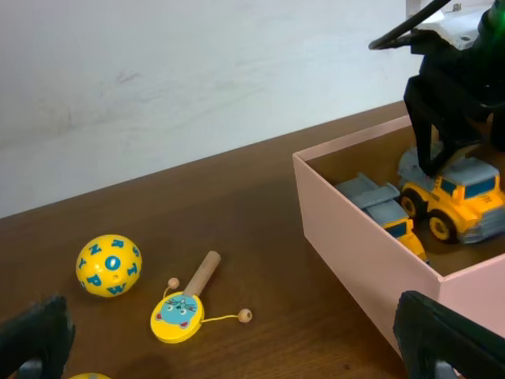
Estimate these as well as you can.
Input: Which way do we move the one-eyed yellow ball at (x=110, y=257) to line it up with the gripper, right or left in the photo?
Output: right
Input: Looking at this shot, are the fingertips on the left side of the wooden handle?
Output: no
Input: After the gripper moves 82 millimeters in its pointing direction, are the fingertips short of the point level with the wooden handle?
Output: yes
